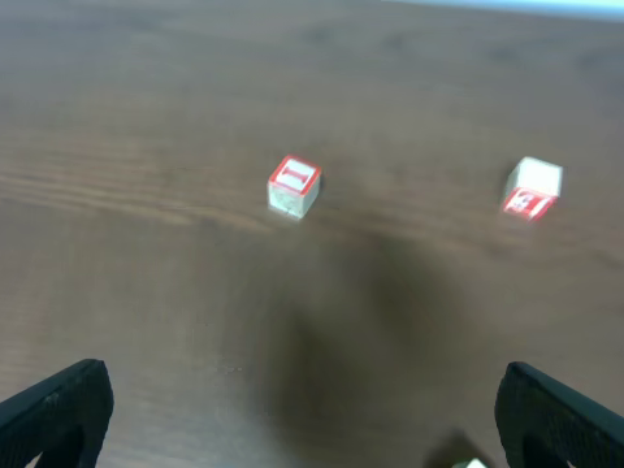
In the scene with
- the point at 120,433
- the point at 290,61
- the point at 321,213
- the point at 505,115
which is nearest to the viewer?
the point at 120,433

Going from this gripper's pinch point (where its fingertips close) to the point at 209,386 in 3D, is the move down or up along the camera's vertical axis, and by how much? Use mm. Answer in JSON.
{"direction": "down", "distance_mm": 61}

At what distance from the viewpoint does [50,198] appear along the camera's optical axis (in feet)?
1.064

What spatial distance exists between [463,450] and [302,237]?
172 mm

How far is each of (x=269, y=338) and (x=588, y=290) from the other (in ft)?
0.757

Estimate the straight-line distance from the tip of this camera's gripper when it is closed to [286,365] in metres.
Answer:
0.180

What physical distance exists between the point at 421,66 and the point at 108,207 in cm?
32.5

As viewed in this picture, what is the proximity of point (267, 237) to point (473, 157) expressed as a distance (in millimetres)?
194

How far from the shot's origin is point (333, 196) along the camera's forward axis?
1.114 feet

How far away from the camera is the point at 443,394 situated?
0.867ft

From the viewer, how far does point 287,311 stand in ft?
0.942

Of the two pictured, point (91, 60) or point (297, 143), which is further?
point (91, 60)

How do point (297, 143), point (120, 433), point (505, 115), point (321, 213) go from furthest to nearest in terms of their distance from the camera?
1. point (505, 115)
2. point (297, 143)
3. point (321, 213)
4. point (120, 433)

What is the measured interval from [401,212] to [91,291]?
0.234m

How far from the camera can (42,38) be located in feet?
1.393

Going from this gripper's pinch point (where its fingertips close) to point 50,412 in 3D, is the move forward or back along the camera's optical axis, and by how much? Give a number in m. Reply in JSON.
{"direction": "back", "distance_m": 0.022}

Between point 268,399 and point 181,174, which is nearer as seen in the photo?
point 268,399

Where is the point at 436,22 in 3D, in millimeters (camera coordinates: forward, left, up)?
(471, -138, 235)

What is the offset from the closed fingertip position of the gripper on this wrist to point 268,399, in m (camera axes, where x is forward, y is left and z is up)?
(0.162, 0.023, -0.068)

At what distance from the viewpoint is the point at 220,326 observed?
0.914 ft

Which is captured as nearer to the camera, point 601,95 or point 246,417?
point 246,417

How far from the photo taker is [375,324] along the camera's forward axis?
286 millimetres

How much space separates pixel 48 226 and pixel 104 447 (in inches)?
6.60

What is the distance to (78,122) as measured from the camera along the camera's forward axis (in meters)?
0.366

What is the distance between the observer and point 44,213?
0.317m

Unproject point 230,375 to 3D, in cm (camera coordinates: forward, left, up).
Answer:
(26.3, 5.1, -8.8)

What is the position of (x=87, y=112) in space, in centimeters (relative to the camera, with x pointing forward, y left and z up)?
(37.4, 20.3, 11.0)
